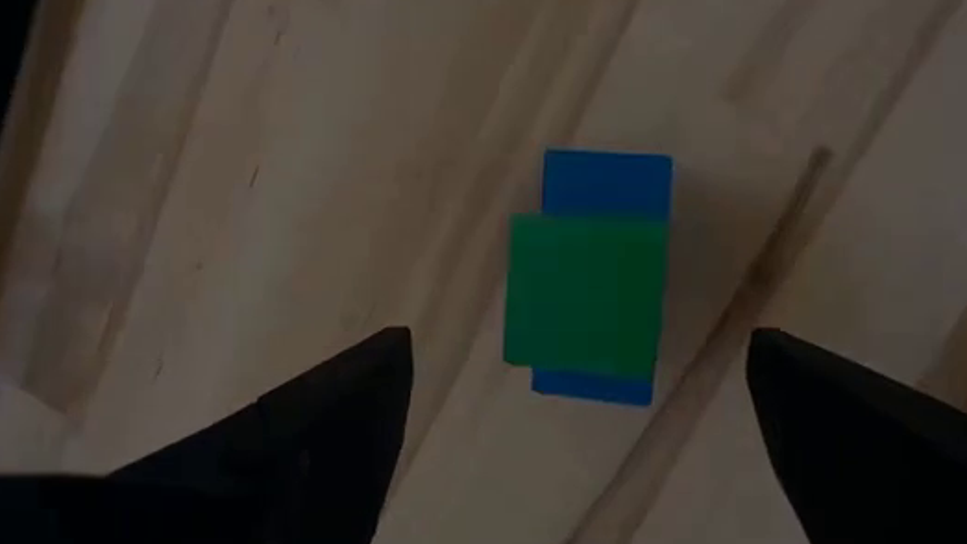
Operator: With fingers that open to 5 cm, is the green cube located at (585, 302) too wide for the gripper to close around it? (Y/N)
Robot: N.
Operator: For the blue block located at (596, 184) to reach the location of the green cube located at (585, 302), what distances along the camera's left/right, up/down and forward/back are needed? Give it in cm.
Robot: 0.5 to the left, then 2.6 down, then 2.3 back
